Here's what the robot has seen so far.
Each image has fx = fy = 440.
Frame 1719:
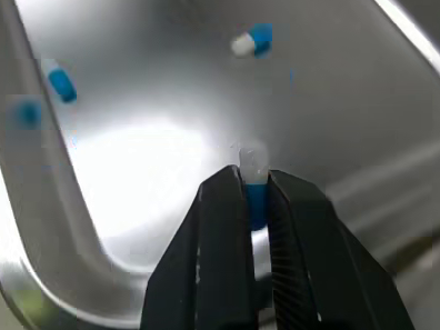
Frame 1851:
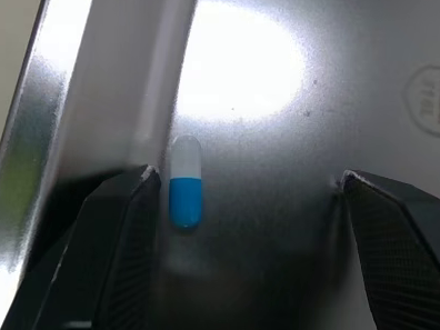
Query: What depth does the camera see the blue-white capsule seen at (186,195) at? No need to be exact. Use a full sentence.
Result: From where the picture was taken, the blue-white capsule seen at (186,195) is about 10 cm away.
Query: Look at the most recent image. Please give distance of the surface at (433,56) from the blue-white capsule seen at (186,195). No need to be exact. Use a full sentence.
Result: The surface at (433,56) and the blue-white capsule seen at (186,195) sit about 8 cm from each other.
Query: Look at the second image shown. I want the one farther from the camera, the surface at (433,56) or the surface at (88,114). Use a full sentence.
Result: As for the surface at (433,56) and the surface at (88,114), the farther away is the surface at (433,56).
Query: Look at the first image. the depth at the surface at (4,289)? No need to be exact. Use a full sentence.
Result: Measured from the camera, the surface at (4,289) is 13 cm away.
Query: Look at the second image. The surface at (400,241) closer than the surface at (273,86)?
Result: Yes
